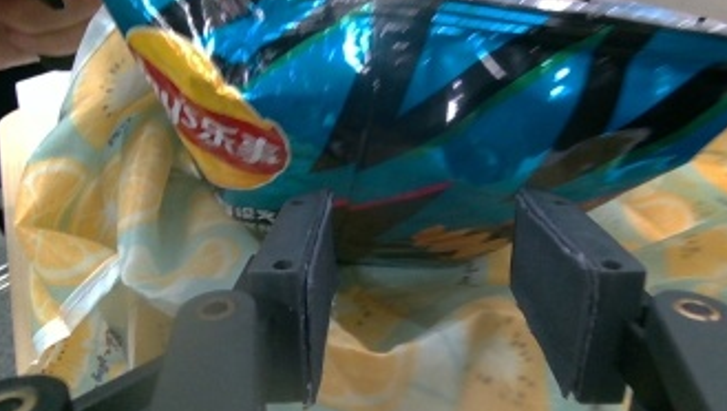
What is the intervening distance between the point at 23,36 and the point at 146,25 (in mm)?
137

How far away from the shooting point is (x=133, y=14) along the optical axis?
120 millimetres

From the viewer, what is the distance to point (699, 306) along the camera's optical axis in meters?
0.062

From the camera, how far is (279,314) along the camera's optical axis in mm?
74

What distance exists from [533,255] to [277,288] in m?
0.047

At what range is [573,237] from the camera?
0.076 meters

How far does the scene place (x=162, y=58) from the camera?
121 millimetres

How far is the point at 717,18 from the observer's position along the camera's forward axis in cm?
120.5

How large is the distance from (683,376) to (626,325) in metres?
0.016

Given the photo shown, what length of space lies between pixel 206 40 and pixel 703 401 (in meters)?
0.120

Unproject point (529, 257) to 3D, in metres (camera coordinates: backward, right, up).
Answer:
(-0.090, 0.031, -0.010)

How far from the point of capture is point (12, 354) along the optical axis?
1.119m

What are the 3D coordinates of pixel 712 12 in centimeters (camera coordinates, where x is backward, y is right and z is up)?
(-120.4, 91.6, 50.7)

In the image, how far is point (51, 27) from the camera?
0.205 metres

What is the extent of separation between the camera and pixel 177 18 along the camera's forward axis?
11.9 cm

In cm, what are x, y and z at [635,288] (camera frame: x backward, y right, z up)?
(-6.6, 3.8, -1.2)
